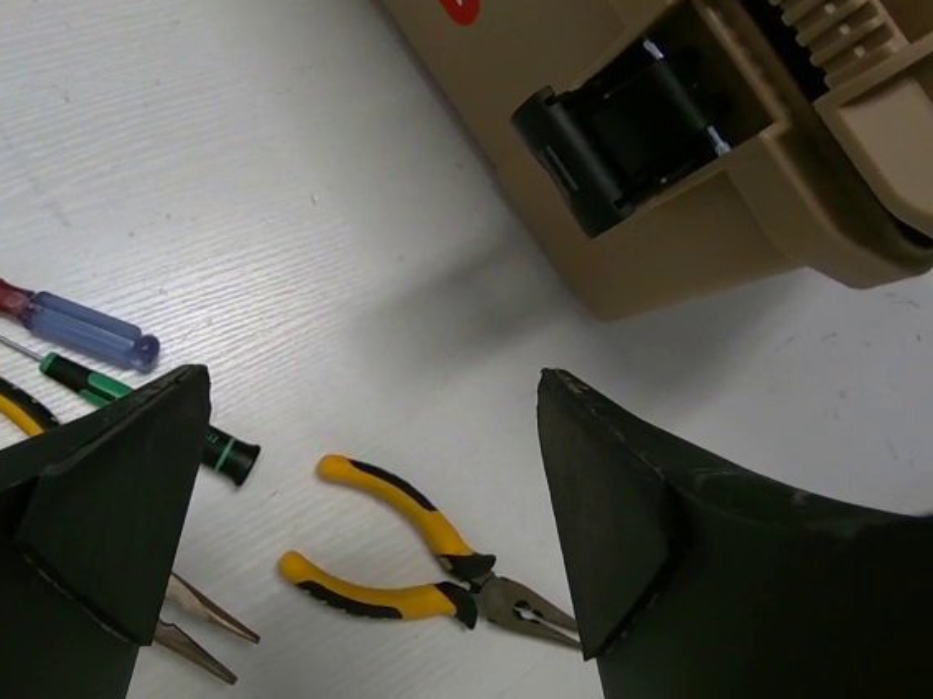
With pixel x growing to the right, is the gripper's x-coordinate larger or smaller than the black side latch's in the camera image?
smaller

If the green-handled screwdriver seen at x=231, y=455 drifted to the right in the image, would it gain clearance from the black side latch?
no

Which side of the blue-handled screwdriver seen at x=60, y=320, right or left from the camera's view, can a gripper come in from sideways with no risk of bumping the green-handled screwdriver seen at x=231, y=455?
left

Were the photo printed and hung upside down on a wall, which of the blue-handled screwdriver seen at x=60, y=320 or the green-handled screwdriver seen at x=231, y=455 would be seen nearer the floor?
the blue-handled screwdriver

